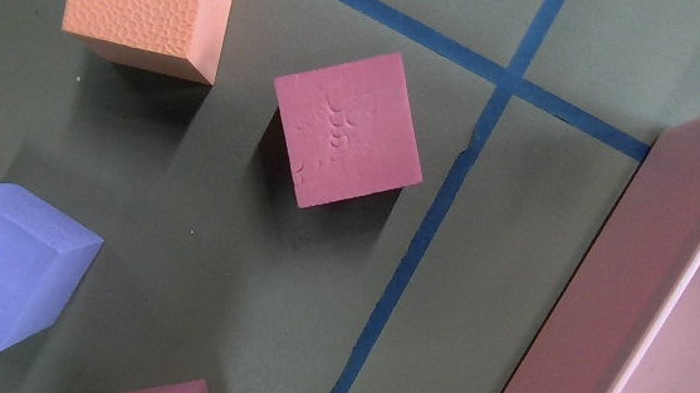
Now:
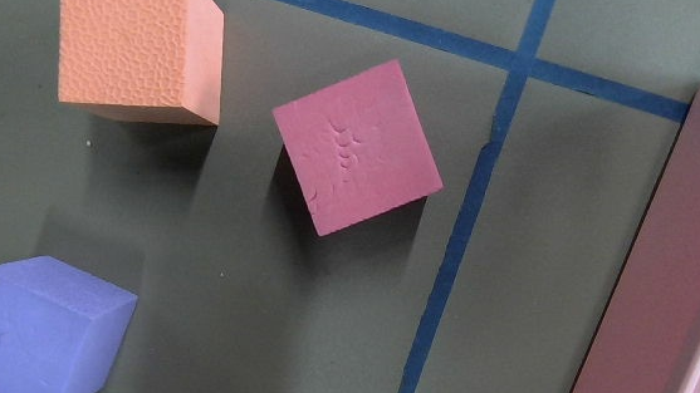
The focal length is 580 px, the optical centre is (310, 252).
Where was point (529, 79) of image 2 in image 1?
[513, 97]
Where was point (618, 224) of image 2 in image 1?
[570, 245]
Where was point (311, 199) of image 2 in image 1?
[297, 170]
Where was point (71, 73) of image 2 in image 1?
[79, 3]
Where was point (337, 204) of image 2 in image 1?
[321, 180]
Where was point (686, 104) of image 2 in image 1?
[648, 146]
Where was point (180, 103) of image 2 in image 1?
[185, 55]
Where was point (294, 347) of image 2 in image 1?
[251, 313]
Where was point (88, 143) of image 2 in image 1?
[78, 79]
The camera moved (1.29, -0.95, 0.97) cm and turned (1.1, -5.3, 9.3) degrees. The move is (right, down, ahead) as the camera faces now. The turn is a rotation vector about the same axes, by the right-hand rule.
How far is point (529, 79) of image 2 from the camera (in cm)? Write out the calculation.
Match in image 1: (513, 97)
Lens distortion: small
With the camera's turn undone = (513, 97) rotated by (-1.1, 5.3, -9.3) degrees = (546, 68)
Disparity in x = 546 - 529 = 17 px
Pixels from centre = 546 - 310 = 236 px
Depth = (focal length * move right - pixels from centre * move ahead) / disparity = (580 * 1.29 - 236 * 0.97) / 17 = (748.2 - 228.92) / 17 = 519.28 / 17 = 30.5 cm
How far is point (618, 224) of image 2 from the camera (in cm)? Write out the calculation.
Match in image 1: (570, 245)
Lens distortion: small
With the camera's turn undone = (570, 245) rotated by (-1.1, 5.3, -9.3) degrees = (633, 208)
Disparity in y = 208 - 224 = -16 px
Pixels from centre = 208 - 252 = -44 px
Depth = (focal length * move down - pixels from centre * move ahead) / disparity = (580 * (-0.95) - (-44) * 0.97) / (-16) = (-551 - (-42.68)) / (-16) = -508.32 / (-16) = 31.8 cm
